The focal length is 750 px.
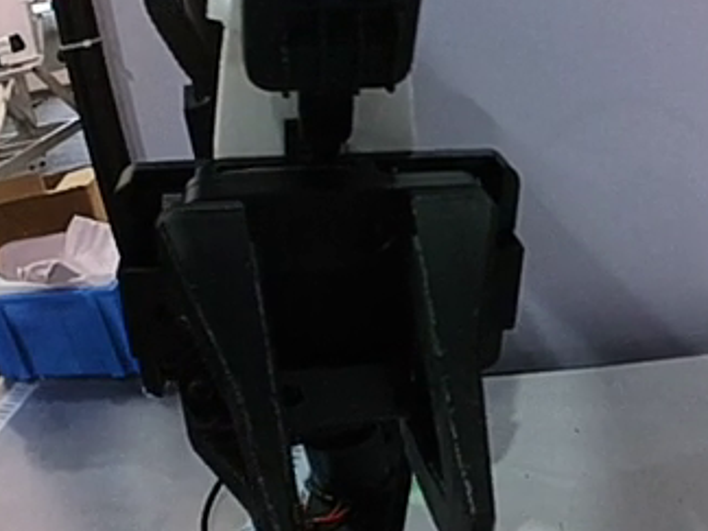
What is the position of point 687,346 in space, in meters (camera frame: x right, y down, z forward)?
(0.339, 0.088, 0.712)

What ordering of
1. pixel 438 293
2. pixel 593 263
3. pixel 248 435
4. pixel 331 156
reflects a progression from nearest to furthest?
1. pixel 248 435
2. pixel 438 293
3. pixel 331 156
4. pixel 593 263

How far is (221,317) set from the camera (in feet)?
0.469

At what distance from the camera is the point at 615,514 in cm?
50.7

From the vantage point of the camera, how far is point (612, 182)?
2.138 ft

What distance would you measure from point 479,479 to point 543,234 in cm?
58.4

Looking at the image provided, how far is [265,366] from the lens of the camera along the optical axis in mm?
137

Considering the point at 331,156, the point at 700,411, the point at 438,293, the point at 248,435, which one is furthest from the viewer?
the point at 700,411

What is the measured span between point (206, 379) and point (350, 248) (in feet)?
0.152

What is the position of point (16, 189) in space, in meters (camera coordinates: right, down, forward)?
(-0.432, -0.089, 0.888)

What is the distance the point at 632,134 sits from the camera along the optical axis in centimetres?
62.9

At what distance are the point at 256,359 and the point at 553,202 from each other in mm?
575

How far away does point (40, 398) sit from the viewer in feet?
2.648

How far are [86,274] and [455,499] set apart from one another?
72.8 centimetres

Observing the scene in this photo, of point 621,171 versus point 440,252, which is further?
point 621,171

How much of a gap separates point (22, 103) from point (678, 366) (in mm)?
4394

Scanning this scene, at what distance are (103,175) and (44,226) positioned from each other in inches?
9.38

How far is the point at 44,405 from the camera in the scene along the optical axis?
0.794 metres

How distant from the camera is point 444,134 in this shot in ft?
2.172

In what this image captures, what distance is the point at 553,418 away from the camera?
622 mm

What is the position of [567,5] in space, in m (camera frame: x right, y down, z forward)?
(0.178, -0.221, 0.589)

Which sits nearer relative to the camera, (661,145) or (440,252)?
(440,252)

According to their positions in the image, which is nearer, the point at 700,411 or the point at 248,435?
the point at 248,435
